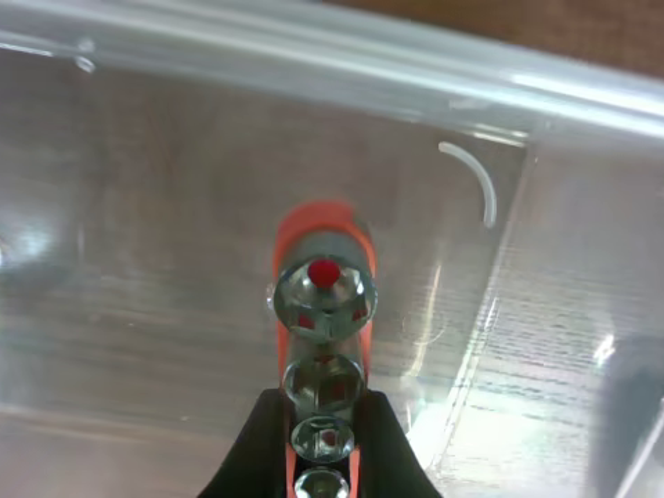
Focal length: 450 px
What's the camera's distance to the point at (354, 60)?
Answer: The point at (354, 60) is at a depth of 15.7cm.
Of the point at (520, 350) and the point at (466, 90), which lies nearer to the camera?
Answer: Comparing the point at (520, 350) with the point at (466, 90), the nearer to the camera is the point at (466, 90).
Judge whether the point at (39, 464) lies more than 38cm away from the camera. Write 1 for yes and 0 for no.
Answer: 0
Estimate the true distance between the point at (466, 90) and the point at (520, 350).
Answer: Going straight from the point at (466, 90) to the point at (520, 350) covers 11.3cm.
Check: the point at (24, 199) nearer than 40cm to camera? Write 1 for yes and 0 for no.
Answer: 1
